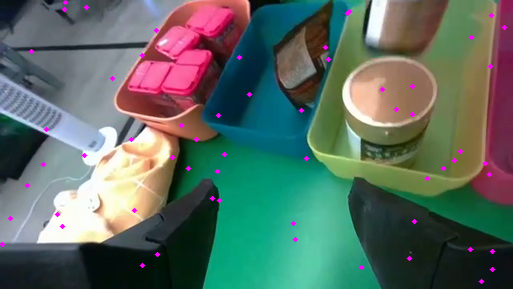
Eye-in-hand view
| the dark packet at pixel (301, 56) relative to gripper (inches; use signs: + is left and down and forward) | (-1.3, -2.0, 7.4) |
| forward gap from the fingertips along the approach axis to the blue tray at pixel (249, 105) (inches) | 10.2 |
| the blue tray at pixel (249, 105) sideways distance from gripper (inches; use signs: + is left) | 0.9 |
